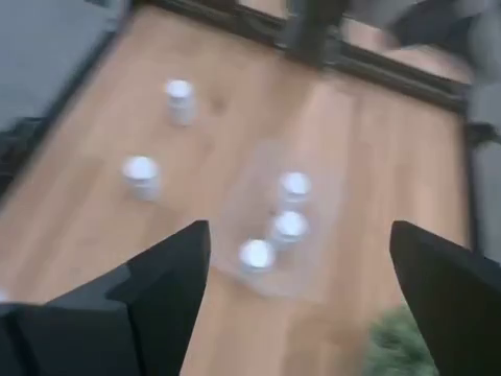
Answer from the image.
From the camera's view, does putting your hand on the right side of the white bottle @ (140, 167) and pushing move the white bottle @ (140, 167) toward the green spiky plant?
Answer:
No.
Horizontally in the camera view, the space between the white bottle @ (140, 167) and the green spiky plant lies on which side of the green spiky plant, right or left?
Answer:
Left.
